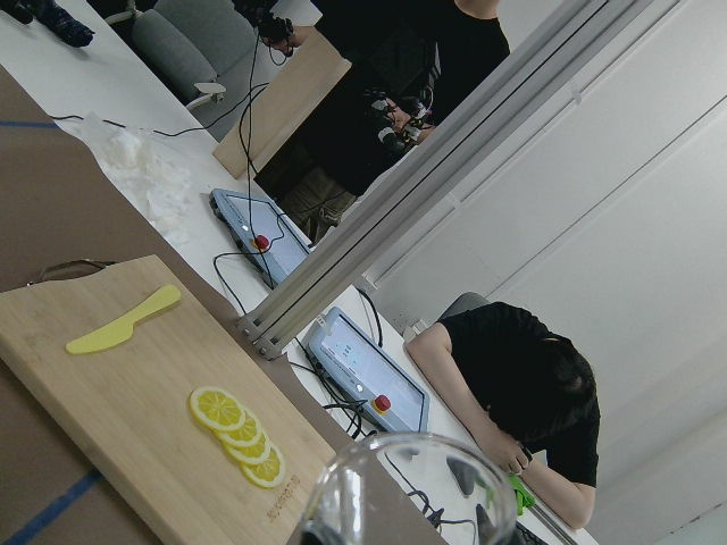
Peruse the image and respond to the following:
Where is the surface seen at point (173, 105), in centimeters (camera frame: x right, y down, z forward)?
(-49.2, -42.6, 134.7)

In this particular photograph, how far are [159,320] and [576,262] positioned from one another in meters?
2.206

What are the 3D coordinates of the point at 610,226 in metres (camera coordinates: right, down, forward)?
(1.098, -0.198, 2.347)

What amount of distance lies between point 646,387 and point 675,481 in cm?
49.8

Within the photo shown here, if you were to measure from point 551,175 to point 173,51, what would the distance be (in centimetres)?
173.1

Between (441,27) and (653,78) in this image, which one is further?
(653,78)

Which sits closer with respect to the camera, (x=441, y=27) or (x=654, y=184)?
(x=441, y=27)

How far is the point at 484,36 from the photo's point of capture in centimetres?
151.0

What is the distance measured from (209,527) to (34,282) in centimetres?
28.1

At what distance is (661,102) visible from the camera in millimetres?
2186

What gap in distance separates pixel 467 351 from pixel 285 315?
803mm

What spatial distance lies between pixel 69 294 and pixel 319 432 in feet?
1.070

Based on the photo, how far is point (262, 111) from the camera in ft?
4.128

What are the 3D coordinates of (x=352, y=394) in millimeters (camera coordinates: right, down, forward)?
(-22, 223, 943)

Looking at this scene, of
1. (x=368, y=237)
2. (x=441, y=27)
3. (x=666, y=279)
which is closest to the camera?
(x=368, y=237)

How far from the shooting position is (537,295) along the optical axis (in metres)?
2.492

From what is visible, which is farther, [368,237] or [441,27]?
[441,27]

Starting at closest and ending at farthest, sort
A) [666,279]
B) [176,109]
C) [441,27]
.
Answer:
[176,109] < [441,27] < [666,279]

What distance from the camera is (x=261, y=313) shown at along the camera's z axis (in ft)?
2.182

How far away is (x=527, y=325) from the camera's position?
1.433 meters

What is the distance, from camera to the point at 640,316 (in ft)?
7.907

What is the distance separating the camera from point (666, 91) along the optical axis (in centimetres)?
217.3

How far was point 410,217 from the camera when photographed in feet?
1.975
